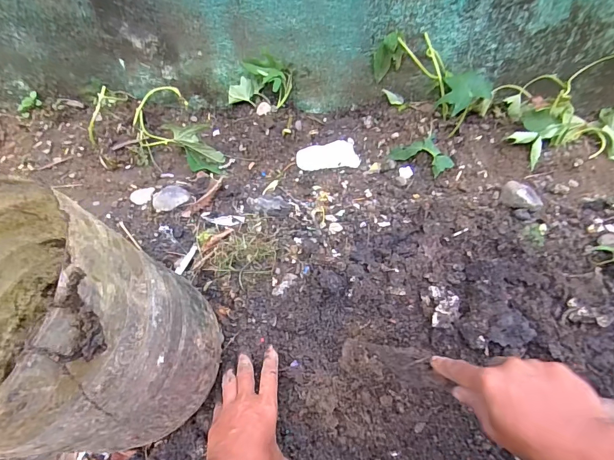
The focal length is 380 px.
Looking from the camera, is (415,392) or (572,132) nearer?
(415,392)

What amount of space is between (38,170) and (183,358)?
57.1cm

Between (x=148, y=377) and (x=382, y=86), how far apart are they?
644 millimetres

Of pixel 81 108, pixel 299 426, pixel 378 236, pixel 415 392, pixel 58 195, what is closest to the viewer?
pixel 58 195

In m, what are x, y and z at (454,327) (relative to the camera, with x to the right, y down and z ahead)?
(0.199, 0.131, 0.516)

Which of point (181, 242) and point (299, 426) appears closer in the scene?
point (299, 426)

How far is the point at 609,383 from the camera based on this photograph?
0.454 m

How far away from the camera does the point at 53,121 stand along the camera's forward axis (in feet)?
2.570

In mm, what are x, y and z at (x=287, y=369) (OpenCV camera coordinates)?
(-24, 176, 483)

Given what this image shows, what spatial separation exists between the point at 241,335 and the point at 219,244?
5.55 inches

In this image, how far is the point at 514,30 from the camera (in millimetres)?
644

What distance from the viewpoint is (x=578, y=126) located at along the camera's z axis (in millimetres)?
724

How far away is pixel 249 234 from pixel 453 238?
0.308 metres

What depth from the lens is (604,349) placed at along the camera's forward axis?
0.483 metres

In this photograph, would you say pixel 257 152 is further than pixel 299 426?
Yes

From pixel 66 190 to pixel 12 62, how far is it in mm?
284

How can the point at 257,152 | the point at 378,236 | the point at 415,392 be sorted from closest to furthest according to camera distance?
the point at 415,392
the point at 378,236
the point at 257,152

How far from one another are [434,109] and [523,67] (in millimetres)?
179

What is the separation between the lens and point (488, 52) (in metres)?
0.677

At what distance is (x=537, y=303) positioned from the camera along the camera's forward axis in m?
0.517

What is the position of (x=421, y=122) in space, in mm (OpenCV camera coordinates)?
(209, -198, 703)

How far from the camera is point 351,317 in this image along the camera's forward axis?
1.710ft

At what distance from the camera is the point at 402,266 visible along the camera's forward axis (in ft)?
1.765
